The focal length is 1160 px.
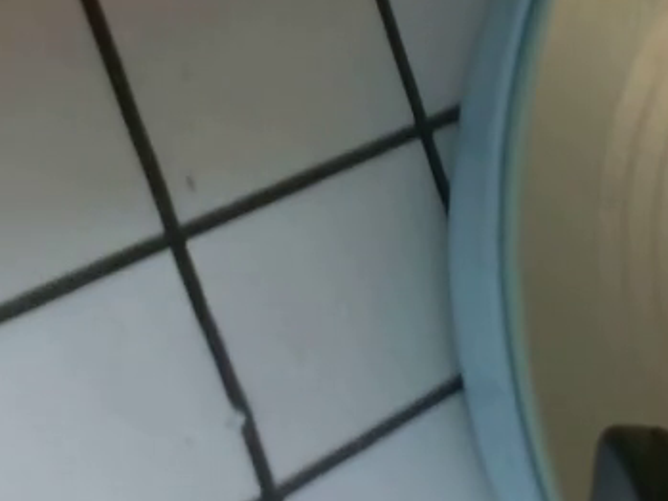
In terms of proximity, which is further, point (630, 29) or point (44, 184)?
point (630, 29)

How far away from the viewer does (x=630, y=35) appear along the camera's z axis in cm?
20.6

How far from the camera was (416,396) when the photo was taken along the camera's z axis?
0.182 meters

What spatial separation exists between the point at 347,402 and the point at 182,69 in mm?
55

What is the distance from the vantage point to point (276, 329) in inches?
6.62

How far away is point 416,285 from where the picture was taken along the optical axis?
0.184 meters

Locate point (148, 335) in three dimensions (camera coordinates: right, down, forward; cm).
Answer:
(-2.5, 1.2, 15.6)

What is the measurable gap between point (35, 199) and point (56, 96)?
1.4 cm

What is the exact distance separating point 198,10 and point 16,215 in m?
0.041

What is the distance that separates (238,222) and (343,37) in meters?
0.035

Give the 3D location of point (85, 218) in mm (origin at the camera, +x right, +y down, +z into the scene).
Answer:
(-33, -4, 152)

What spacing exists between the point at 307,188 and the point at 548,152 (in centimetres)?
4.6

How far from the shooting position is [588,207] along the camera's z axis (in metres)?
0.200

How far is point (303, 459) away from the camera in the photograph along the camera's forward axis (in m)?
0.169

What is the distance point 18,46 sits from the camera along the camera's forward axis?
0.148 meters

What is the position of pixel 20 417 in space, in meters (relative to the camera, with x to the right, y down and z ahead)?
(-0.039, 0.021, 0.145)

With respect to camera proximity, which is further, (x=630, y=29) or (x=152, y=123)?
(x=630, y=29)

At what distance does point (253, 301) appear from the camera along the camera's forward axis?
0.166m

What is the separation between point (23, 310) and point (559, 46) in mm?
102

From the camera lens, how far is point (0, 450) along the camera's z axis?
5.63 inches
